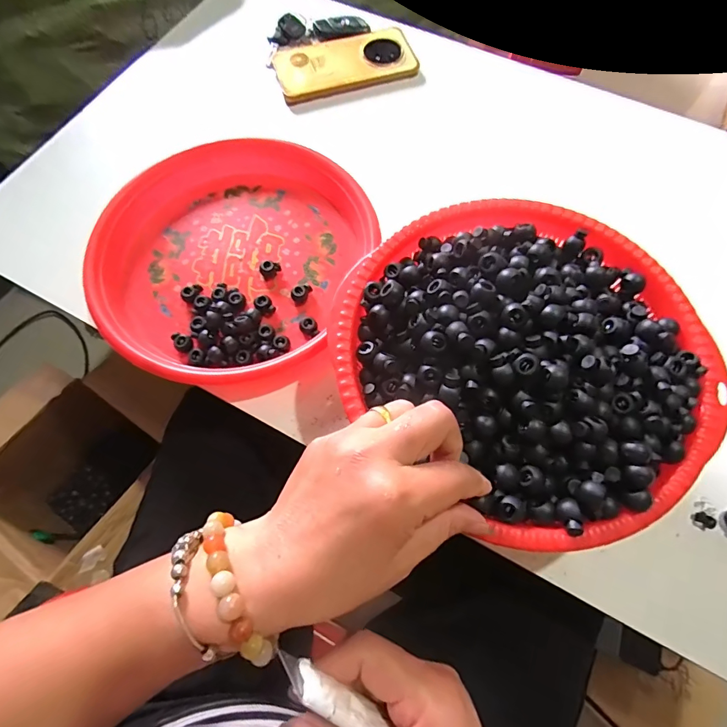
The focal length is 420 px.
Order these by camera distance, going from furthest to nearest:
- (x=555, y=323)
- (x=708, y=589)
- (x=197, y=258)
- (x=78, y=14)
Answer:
(x=78, y=14), (x=197, y=258), (x=708, y=589), (x=555, y=323)

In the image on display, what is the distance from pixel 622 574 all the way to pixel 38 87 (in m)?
0.814

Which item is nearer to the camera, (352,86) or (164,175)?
(164,175)

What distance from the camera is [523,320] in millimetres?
250

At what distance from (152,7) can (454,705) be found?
28.78 inches

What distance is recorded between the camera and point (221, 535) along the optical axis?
202mm

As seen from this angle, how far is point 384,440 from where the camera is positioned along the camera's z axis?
0.194 meters

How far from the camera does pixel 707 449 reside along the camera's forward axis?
0.248m

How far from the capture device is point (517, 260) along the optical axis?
0.281 m

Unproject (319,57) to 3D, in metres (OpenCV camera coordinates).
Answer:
(-0.050, -0.348, 0.477)

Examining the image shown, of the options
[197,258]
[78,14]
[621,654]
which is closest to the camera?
[197,258]

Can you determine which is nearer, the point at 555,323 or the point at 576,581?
the point at 555,323

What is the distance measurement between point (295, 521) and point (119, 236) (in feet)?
1.050

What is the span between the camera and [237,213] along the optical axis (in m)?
0.410

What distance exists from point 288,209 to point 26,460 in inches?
21.46

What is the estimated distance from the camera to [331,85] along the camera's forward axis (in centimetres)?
47.0

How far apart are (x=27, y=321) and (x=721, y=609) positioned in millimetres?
1197

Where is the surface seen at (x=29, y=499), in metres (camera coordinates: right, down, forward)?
(-0.510, 0.208, 0.641)

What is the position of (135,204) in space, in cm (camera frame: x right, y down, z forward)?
(-21.0, -14.6, 38.5)

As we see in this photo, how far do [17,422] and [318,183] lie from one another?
53.3cm

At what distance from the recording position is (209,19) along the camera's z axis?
521 mm

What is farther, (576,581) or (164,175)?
(164,175)

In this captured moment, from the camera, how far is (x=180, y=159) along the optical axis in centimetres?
40.5
